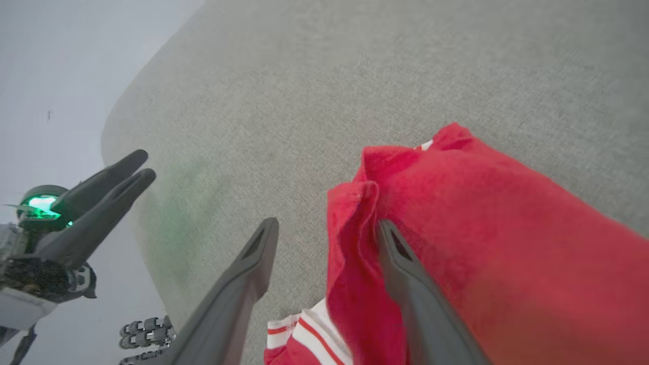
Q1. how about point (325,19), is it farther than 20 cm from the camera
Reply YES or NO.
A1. YES

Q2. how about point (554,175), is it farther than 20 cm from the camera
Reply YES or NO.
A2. NO

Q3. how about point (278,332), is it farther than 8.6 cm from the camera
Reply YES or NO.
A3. YES

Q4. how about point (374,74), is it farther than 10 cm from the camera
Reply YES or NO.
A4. YES

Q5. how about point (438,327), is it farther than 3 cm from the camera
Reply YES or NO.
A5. YES

